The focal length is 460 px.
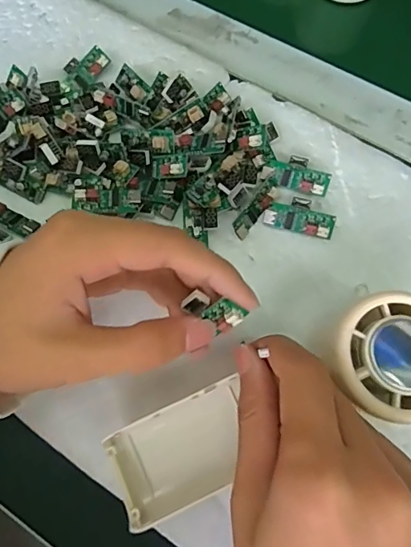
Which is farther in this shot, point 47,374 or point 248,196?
point 248,196

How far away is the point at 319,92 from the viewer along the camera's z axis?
0.308 metres

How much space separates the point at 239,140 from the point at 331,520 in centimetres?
19.3

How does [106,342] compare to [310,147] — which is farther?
[310,147]

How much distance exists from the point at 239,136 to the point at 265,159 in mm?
22

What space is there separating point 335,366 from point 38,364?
127 millimetres

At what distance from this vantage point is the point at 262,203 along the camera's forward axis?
0.889ft

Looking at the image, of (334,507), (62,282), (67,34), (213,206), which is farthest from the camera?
(67,34)

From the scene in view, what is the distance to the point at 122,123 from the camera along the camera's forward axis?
11.08 inches

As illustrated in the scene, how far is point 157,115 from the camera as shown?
0.277m

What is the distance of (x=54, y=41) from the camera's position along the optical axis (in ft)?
0.983

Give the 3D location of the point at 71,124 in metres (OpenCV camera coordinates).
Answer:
(-0.081, -0.090, 0.262)

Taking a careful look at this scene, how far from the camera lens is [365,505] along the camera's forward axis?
0.155 meters

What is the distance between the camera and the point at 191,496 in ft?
0.715

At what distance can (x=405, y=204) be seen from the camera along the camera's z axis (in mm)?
280

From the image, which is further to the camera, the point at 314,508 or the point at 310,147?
the point at 310,147

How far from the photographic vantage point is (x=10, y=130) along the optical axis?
26.4 centimetres

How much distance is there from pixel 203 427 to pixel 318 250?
4.65 inches

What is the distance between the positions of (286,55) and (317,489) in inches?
10.74

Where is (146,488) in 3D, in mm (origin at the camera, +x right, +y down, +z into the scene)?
(-28, 98, 219)

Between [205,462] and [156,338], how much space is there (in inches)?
2.80

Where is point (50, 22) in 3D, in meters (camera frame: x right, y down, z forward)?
(-0.111, -0.179, 0.305)

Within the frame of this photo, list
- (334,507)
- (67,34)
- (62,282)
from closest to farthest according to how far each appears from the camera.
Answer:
(334,507) < (62,282) < (67,34)
